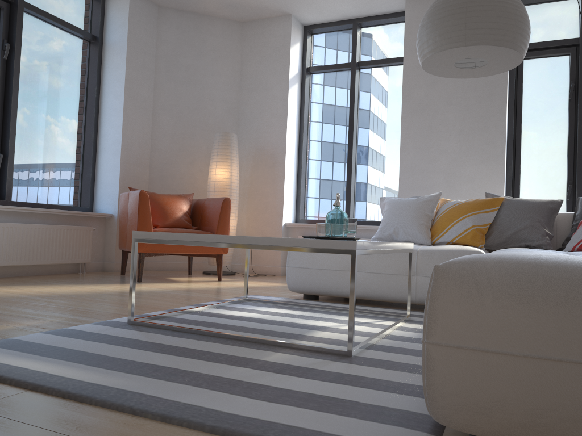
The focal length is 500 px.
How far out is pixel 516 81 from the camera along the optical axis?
203 inches

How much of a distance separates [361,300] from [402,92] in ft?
8.19

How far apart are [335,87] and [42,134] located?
323 centimetres

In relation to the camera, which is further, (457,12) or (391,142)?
(391,142)

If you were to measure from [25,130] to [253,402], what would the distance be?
4395 millimetres

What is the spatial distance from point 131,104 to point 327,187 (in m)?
2.38

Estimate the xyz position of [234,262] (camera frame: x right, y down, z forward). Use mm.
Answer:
(-666, 525, 5936)

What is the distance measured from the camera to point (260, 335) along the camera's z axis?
2.20 meters

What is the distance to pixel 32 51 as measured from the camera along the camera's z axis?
15.7 feet

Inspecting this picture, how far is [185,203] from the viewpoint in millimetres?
4941

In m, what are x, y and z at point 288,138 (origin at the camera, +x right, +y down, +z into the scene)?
(-0.03, -0.91, 5.78)

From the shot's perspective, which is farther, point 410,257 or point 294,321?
point 410,257

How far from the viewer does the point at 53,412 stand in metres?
1.23

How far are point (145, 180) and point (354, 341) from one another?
402 cm

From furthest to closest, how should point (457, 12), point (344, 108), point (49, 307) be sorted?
point (344, 108)
point (49, 307)
point (457, 12)

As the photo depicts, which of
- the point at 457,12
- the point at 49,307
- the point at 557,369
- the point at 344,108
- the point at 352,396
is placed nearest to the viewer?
the point at 557,369

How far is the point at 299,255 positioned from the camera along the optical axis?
3587 millimetres

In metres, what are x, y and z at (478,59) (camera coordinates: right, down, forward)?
(1.15, -0.97, 3.09)

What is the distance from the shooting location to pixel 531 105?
16.8 ft

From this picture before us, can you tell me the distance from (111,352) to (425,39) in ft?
7.23

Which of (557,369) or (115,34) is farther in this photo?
(115,34)

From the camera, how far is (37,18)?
4.84 m

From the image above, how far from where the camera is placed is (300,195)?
600cm
